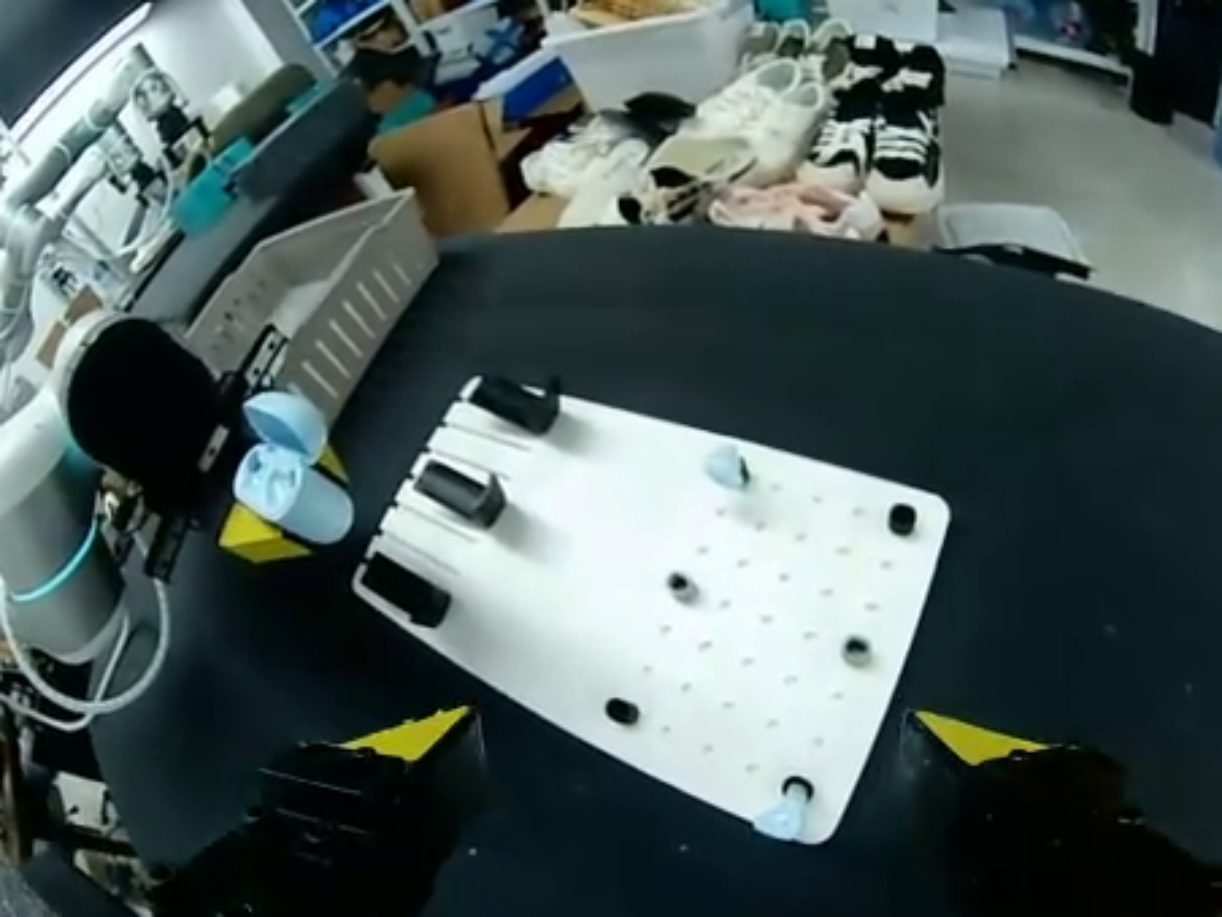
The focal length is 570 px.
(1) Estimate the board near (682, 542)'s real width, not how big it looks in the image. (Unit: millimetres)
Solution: About 159 millimetres, judging by the image.
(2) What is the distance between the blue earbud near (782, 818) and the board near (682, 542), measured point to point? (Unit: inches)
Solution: About 5.3 inches apart.
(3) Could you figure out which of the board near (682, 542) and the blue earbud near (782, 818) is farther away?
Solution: Probably the board.
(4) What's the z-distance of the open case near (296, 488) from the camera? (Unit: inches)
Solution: The open case near (296, 488) sits about 6.0 inches away.
